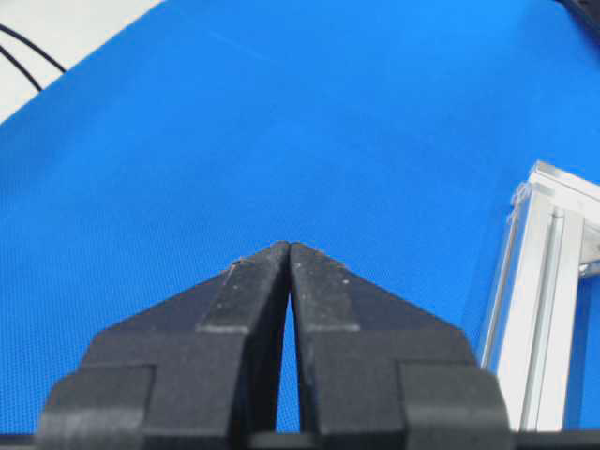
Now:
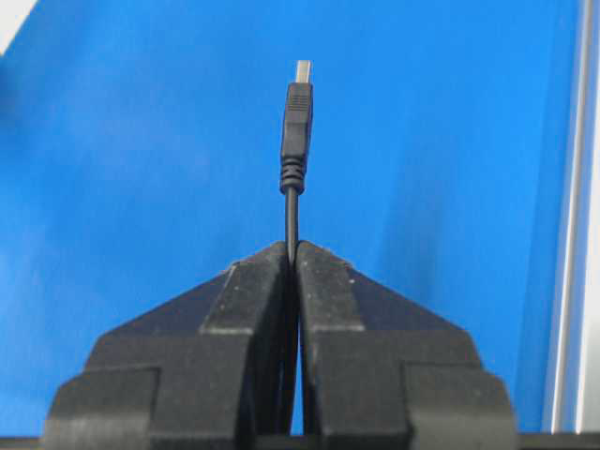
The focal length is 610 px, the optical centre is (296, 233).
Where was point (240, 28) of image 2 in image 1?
[209, 173]
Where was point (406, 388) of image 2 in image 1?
on the gripper
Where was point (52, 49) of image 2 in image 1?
[28, 143]
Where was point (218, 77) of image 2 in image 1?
[177, 211]
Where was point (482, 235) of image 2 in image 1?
hidden
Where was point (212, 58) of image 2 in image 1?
[175, 192]
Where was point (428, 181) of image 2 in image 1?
hidden
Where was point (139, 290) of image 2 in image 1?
[37, 397]
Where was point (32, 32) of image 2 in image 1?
[13, 123]
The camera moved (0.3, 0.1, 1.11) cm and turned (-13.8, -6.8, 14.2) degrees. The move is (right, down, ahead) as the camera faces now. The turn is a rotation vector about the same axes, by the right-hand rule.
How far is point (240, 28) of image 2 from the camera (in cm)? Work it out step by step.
Same point in image 1: (209, 173)
Lens distortion: small
With the camera's turn undone = (209, 173) rotated by (13.8, 6.8, -14.2) degrees = (248, 37)
Disparity in y = 37 − 28 = 9 px, too small to triangulate
Depth ≈ 29.5 cm
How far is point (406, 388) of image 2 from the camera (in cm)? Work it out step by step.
Same point in image 1: it moves with the camera, so can't triangulate
Depth ≈ 6.9 cm
